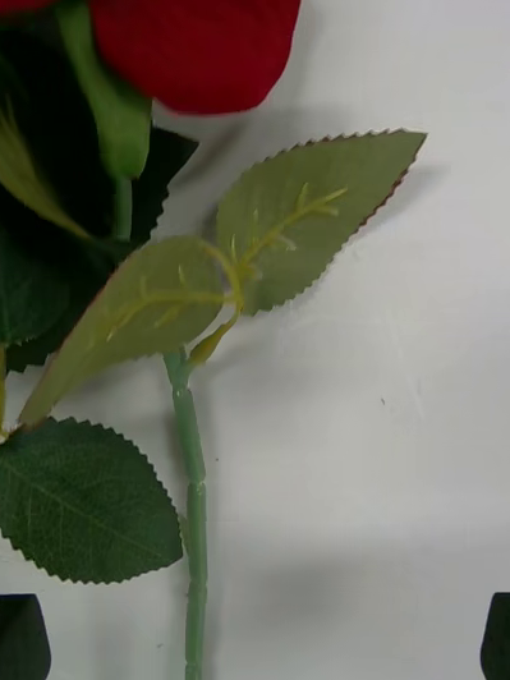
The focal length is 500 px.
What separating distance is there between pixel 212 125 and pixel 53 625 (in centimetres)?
16.1

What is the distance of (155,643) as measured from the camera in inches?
6.38

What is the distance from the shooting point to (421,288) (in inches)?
5.32

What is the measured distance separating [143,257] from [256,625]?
132mm

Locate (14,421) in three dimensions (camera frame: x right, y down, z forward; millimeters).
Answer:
(-69, 24, 143)

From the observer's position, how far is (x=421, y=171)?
0.128 meters

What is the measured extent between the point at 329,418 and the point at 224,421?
30 mm

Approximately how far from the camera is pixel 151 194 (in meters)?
0.128

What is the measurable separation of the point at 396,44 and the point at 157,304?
85 millimetres

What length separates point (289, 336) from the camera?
0.138 m

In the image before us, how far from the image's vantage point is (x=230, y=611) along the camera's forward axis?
15.9cm

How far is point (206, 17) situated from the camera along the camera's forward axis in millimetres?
93

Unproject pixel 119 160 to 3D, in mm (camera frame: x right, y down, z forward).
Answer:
(-26, -35, 99)

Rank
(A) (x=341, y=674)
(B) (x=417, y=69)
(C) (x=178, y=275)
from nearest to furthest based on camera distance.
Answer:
(C) (x=178, y=275)
(B) (x=417, y=69)
(A) (x=341, y=674)

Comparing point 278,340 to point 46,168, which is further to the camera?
point 278,340

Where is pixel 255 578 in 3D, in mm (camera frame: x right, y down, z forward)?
(0, 76, 156)

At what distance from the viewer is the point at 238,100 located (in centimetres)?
10.4

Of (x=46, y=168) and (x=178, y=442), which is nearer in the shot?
(x=46, y=168)

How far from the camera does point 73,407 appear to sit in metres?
0.143

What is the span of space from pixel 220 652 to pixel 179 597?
26mm

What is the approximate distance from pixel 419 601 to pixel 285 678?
5.3cm

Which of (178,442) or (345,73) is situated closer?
(345,73)

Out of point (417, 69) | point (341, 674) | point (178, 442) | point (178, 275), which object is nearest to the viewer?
point (178, 275)
